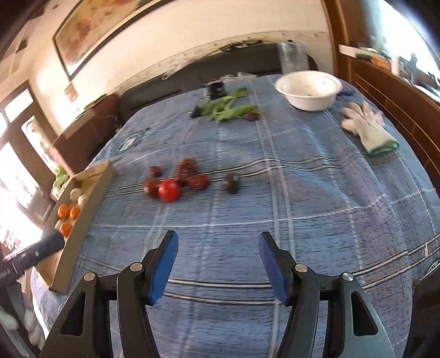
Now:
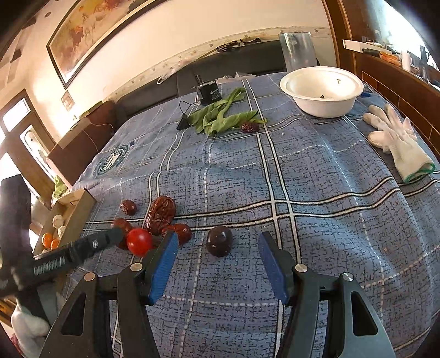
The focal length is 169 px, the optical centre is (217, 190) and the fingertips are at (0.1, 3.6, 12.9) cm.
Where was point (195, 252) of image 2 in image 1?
[213, 194]
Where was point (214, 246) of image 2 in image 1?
[229, 184]
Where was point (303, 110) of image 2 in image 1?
[292, 105]
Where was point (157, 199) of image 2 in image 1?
[183, 161]
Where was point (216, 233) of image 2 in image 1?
[230, 176]
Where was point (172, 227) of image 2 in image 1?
[195, 179]
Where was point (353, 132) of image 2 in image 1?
[330, 120]
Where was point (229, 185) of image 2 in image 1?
[237, 151]
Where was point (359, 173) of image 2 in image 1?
[330, 146]
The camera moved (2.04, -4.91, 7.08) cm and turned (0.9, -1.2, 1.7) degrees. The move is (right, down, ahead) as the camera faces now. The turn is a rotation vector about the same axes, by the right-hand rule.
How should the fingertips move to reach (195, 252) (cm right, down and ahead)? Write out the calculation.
Same point in image 1: (213, 194)
Lens distortion: too large to triangulate
Depth ≈ 14.7 cm
Right of the camera ≈ -2.0 cm
Down from the camera ≈ 5.7 cm
From the fingertips = (right, down, depth) − fingertips = (-2.0, 5.7, 14.7) − (0.1, 3.6, 12.9) = (-2.1, 2.1, 1.8) cm
Would closing now pinch that exact spot? no
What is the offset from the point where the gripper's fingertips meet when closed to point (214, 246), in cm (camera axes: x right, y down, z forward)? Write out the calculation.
Same point in image 1: (229, 184)
Lens distortion: small
With the camera's turn undone = (229, 184) rotated by (-0.9, 1.2, -1.7) degrees = (232, 186)
Disparity in y = 186 − 246 = -60 px
Pixels from centre = 186 − 190 = -4 px
Depth = (focal length × move down − pixels from centre × move ahead) ÷ disparity = (169 × (-4.91) − (-4) × 7.08) ÷ (-60) = (-829.79 − (-28.32)) ÷ (-60) = -801.47 ÷ (-60) = 13.4 cm
Right of the camera ≈ -0.2 cm
Down from the camera ≈ 4.6 cm
From the fingertips = (right, down, depth) − fingertips = (-0.2, 4.6, 13.4) − (0.1, 3.6, 12.9) = (-0.3, 1.0, 0.5) cm
Would closing now pinch that exact spot? maybe
